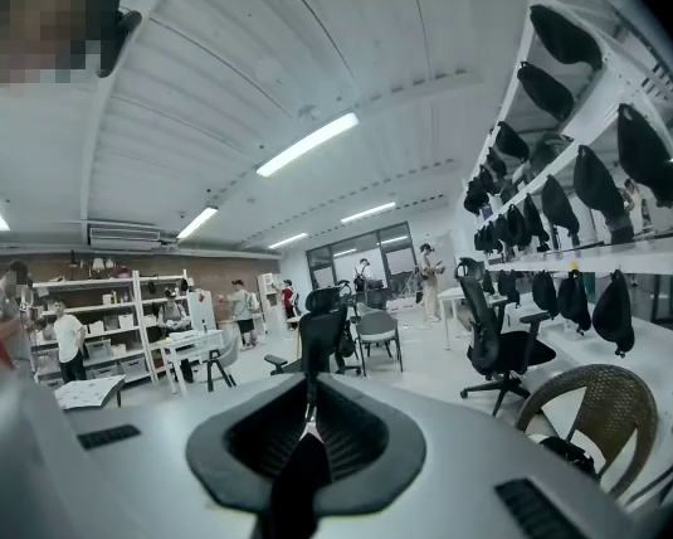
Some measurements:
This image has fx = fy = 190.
Behind point (189,159), at a greater camera distance, sits point (201,360), by 1.27 m.
A string stretched from point (293,179) to point (201,360) would measure 3.83 m.
Relative to the camera, point (325,153) sits at a depth of 2.38 m.
From the viewpoint of this photo, point (293,179) is 2.81 m away.
